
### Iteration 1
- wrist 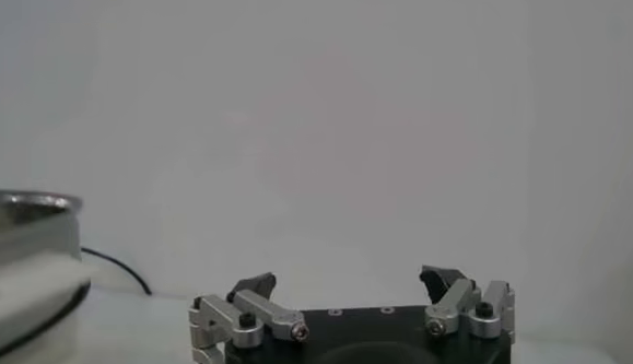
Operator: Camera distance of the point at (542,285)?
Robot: roughly 49.9 cm
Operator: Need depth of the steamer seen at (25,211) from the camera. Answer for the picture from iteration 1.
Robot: roughly 36.7 cm

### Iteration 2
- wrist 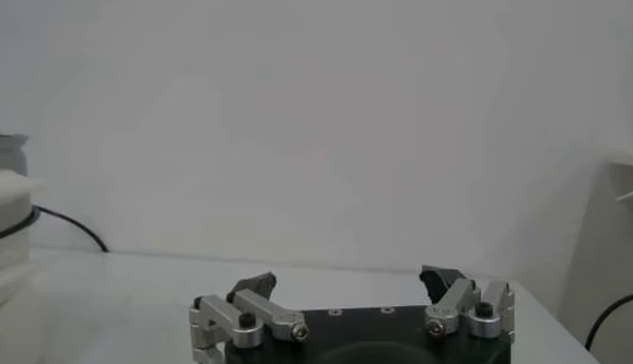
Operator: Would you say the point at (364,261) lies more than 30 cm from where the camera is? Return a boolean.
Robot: true
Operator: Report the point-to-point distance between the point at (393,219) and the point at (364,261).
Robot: roughly 8.9 cm
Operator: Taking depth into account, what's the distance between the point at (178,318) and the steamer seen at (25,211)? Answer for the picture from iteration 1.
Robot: roughly 28.4 cm
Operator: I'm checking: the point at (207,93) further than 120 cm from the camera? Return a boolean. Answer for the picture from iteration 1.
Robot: false
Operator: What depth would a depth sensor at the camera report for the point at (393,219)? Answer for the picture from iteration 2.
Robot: roughly 58.5 cm
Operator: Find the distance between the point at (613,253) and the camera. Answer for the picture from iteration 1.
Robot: roughly 47.1 cm
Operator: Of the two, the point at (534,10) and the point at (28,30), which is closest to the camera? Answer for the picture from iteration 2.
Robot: the point at (534,10)
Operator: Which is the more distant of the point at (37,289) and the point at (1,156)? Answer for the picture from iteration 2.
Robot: the point at (37,289)
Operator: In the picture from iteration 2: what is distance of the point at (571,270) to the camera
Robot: roughly 55.5 cm
